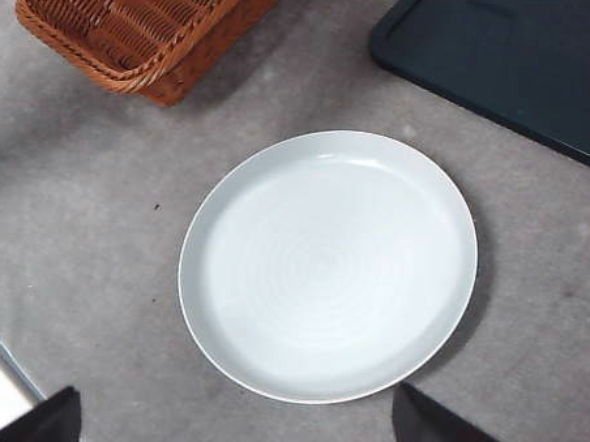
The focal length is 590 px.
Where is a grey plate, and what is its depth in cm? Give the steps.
Location: (328, 264)
Opposite edges: (178, 267), (477, 267)
Span in the image = 477 - 178 = 299 px
True span: about 18.6 cm
Distance from the camera = focal length * true span / span in the image = 590 * 18.6 / 299 = 36.7 cm
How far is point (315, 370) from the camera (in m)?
0.350
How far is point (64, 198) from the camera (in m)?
0.481
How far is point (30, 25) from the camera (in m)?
0.488
